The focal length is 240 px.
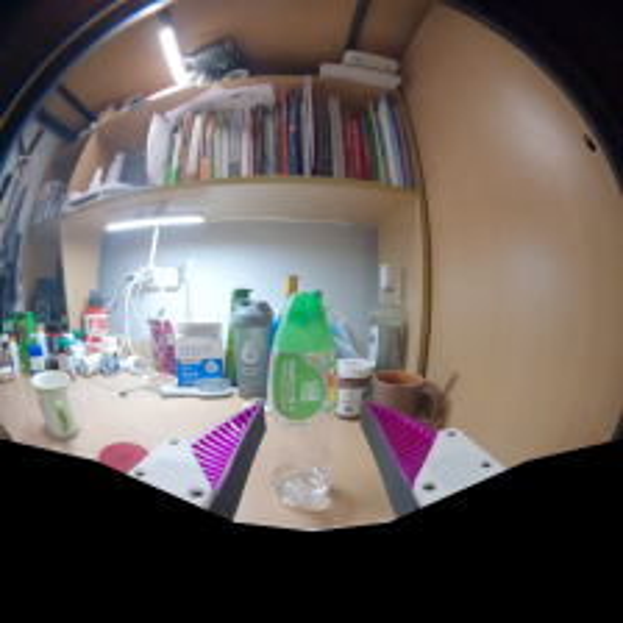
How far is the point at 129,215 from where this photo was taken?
0.48 m

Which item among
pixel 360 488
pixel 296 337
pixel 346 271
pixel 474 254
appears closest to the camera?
pixel 296 337

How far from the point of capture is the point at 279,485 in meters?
0.21

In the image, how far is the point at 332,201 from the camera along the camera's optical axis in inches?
20.07

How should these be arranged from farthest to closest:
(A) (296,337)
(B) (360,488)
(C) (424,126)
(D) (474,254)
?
(C) (424,126) → (D) (474,254) → (B) (360,488) → (A) (296,337)

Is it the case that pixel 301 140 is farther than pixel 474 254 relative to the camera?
Yes

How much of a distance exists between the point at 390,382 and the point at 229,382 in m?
0.36

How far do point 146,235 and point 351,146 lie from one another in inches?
30.05

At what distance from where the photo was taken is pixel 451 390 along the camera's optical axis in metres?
0.37

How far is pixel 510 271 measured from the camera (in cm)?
24.2

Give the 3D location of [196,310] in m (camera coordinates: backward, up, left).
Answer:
(-0.761, 0.000, 0.391)

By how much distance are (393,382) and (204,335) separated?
43.9 cm

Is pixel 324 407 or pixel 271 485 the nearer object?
pixel 324 407

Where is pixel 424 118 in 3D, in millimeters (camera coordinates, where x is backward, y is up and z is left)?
(-379, 446, -262)

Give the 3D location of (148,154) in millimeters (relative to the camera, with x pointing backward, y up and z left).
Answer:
(-384, 374, 391)

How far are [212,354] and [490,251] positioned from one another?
23.69 inches

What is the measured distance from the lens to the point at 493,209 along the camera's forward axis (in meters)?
0.26

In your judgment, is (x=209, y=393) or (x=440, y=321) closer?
(x=440, y=321)

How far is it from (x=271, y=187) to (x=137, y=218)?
340 mm

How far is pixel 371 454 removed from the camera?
0.31 meters

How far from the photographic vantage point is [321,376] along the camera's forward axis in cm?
18.2

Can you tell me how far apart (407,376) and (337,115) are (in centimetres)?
59.5

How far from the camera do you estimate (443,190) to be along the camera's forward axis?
38.1 cm
